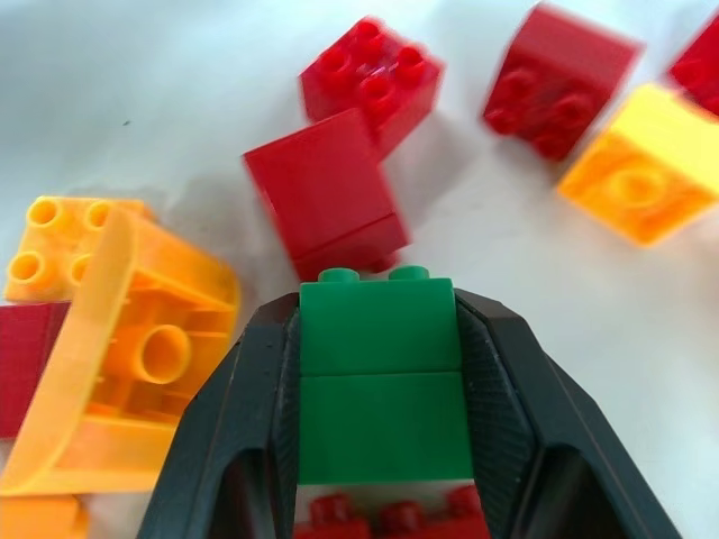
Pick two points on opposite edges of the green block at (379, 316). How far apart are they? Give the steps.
Actual size ≈ 1.9 cm
Edge pixels: (378, 281), (381, 373)
Size in the image = √((381 − 378)² + (373 − 281)²) = 92 px
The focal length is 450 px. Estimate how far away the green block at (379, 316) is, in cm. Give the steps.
Distance = focal length × actual size / size in the image = 450 × 1.9 / 92 = 9.3 cm
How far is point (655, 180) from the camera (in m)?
0.117
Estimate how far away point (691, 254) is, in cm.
13.1
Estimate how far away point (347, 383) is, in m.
0.086
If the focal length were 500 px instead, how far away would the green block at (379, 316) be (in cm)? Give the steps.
Distance = focal length × actual size / size in the image = 500 × 1.9 / 92 = 10.3 cm
